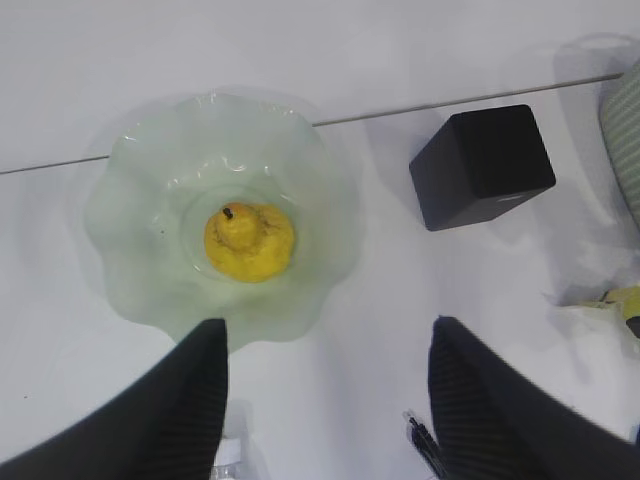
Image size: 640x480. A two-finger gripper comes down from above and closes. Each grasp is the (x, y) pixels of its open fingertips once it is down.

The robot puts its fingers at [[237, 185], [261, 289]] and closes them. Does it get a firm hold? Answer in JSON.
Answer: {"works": true}

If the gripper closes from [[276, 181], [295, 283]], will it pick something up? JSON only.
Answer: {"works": false, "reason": "slips"}

